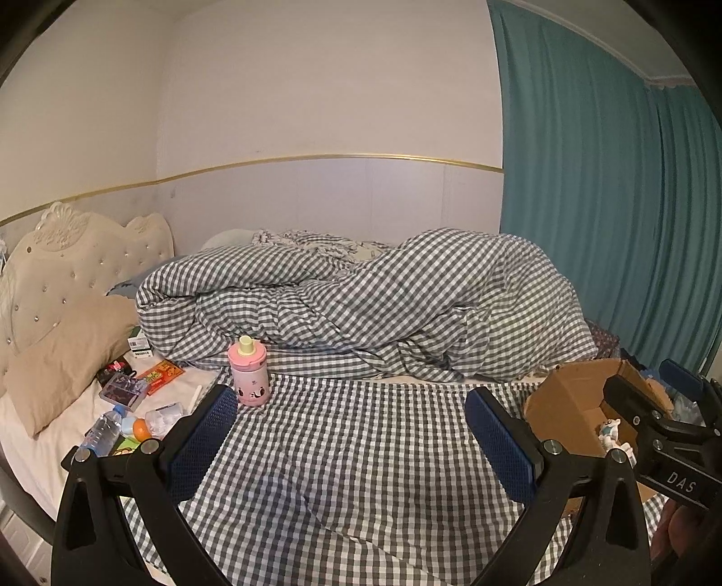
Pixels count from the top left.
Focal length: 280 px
How far away does pixel x=526, y=116 sit from the point where this was shot? [inches]
=> approximately 40.1 inches
Who's closer to the camera, pixel x=326, y=509 or pixel x=538, y=289?
=> pixel x=326, y=509
In this picture, how far from the camera is pixel x=444, y=137? [inches]
=> approximately 44.9 inches
What's the z-distance of pixel x=402, y=119 from the camera? [inches]
=> approximately 44.4 inches
Distance of pixel x=279, y=80 from the lens? [inches]
=> approximately 42.3 inches
what is distance of pixel x=221, y=213 to the camera
[inches]
=> approximately 55.8 inches
